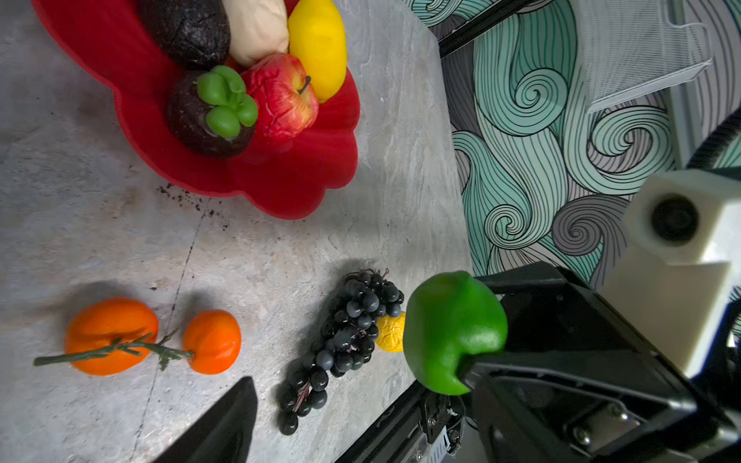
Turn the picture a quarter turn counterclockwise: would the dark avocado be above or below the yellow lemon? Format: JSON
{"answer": "below"}
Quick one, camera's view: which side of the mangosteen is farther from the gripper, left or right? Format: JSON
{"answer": "left"}
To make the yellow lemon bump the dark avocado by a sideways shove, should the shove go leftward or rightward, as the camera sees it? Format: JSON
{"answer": "leftward"}
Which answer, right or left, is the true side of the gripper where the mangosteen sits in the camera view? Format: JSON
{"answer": "left"}
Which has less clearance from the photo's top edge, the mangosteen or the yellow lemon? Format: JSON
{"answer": "the yellow lemon"}
